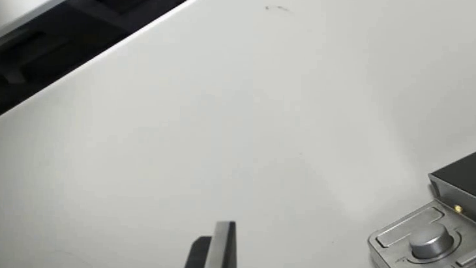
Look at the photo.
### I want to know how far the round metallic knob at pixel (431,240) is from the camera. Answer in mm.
Roughly 341 millimeters.

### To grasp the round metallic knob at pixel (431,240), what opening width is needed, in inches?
Probably around 1.2 inches.

